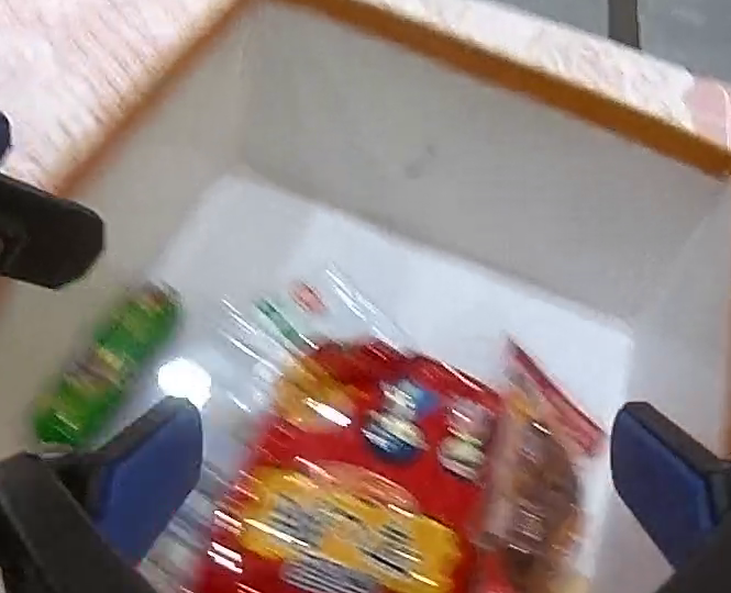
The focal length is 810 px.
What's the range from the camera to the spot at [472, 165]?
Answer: 34.7 centimetres
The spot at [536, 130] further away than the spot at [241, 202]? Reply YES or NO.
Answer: NO
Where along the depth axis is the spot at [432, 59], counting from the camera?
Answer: 31.3 centimetres
